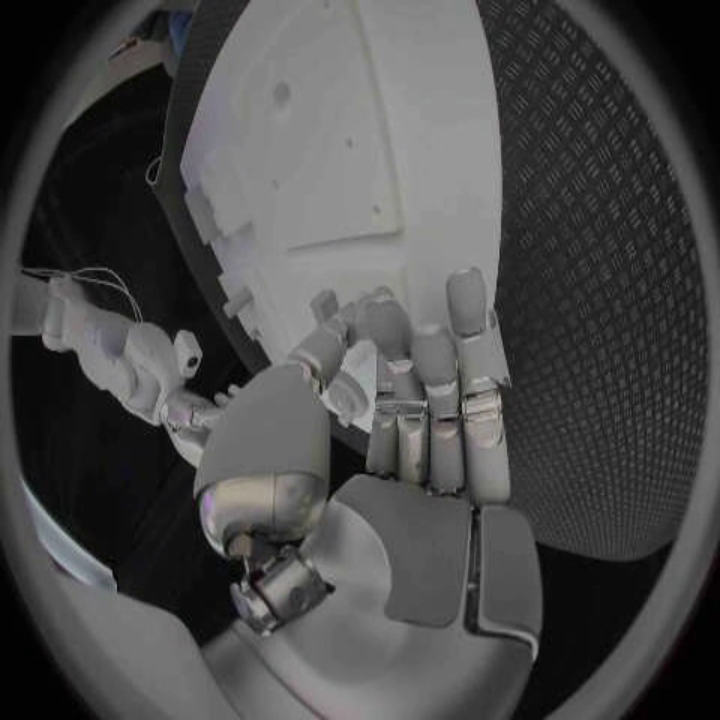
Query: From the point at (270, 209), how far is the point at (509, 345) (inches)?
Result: 7.5 inches
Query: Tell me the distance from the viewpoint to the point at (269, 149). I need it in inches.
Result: 4.1 inches
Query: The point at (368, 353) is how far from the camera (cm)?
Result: 17.6 centimeters
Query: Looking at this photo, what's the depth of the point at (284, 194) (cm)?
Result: 12.0 centimeters
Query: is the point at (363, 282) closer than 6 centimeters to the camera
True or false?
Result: false
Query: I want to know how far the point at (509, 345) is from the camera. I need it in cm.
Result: 10.8 centimeters
